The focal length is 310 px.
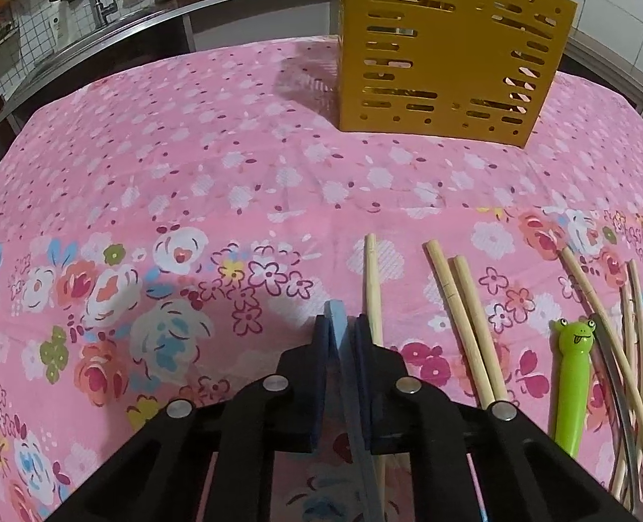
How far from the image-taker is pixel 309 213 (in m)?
0.159

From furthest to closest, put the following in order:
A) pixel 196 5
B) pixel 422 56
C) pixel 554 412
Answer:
pixel 196 5 → pixel 422 56 → pixel 554 412

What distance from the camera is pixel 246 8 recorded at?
28.47 inches

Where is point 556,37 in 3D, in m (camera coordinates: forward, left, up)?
(0.117, -0.150, 0.144)

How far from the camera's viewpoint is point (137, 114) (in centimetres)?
22.7

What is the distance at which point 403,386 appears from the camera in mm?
71

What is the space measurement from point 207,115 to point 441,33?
0.585ft

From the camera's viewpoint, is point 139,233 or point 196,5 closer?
point 139,233

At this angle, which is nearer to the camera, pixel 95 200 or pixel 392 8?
pixel 392 8

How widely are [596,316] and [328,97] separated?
0.237 metres

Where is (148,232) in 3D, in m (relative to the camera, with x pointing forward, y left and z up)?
(0.154, 0.097, 0.015)

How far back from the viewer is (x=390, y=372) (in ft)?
0.263

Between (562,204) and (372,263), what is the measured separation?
147mm

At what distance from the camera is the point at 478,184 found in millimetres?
170

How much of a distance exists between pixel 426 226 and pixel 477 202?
41 mm

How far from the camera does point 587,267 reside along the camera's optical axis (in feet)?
0.449

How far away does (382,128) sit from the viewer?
196 millimetres

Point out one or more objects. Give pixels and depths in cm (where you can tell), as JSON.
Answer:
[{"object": "light blue utensil", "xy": [338, 318], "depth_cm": 12.6}, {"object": "kitchen counter", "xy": [158, 11], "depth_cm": 57.1}, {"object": "yellow slotted utensil holder", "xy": [446, 49], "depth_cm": 14.3}, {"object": "dark metal utensil", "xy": [615, 390]}, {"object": "green frog-handled utensil", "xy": [570, 381], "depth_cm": 9.8}]
